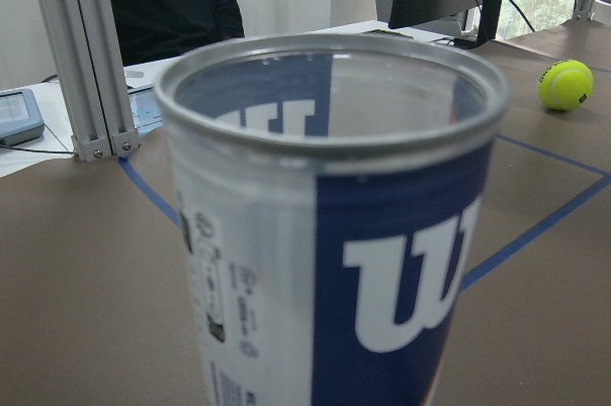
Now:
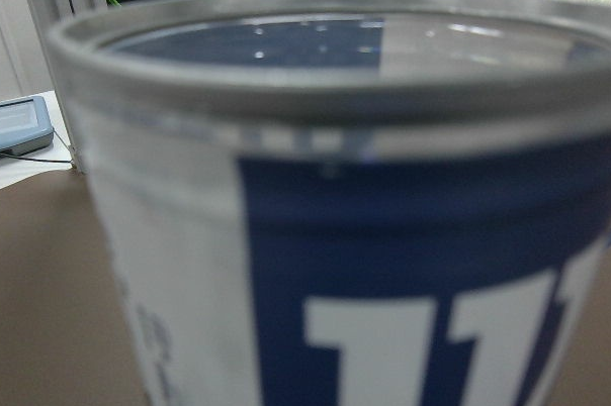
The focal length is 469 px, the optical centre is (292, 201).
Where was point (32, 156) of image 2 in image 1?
[24, 146]
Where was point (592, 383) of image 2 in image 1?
[527, 331]
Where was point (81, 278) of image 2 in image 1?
[92, 252]
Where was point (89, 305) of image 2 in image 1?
[102, 274]
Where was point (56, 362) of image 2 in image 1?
[77, 320]
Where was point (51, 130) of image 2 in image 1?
[41, 122]
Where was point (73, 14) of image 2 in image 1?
[80, 15]
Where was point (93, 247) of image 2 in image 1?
[101, 226]
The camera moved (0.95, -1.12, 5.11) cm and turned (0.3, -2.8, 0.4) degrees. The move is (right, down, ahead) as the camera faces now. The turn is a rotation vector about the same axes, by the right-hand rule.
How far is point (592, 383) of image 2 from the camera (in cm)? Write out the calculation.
Same point in image 1: (527, 331)
Lens distortion: small
With the camera's turn undone = (527, 331) rotated by (-0.3, 2.8, -0.4) degrees = (558, 335)
Parallax in y = 335 − 383 = -48 px
Pixels from centre = 335 − 201 = 134 px
Depth = (focal length × move down − pixels from centre × move ahead) / parallax = (469 × (-1.12) − 134 × 5.11) / (-48) = (-525.28 − 684.74) / (-48) = -1210.02 / (-48) = 25.2 cm
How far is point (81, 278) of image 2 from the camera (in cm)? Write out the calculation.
Same point in image 1: (92, 252)
Lens distortion: small
With the camera's turn undone = (92, 252) rotated by (-0.3, 2.8, -0.4) degrees = (119, 255)
Parallax in x = 119 − 81 = 38 px
Pixels from centre = 119 − 292 = -173 px
Depth = (focal length × move right − pixels from centre × move ahead) / parallax = (469 × 0.95 − (-173) × 5.11) / 38 = (445.55 − (-884.03)) / 38 = 1329.58 / 38 = 35.0 cm
